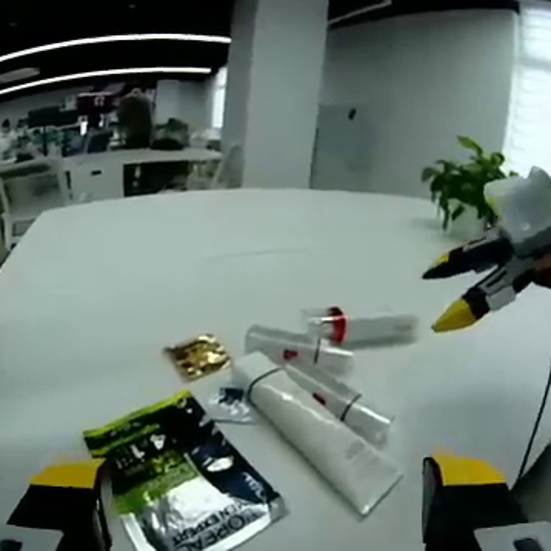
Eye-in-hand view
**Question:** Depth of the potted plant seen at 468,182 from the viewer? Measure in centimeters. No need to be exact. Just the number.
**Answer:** 84

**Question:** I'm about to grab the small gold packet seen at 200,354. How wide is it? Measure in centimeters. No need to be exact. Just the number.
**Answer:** 6

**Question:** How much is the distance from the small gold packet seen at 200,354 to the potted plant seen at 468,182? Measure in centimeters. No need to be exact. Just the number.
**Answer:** 97

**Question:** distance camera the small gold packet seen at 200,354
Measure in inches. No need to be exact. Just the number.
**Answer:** 15

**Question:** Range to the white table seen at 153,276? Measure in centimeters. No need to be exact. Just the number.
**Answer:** 53

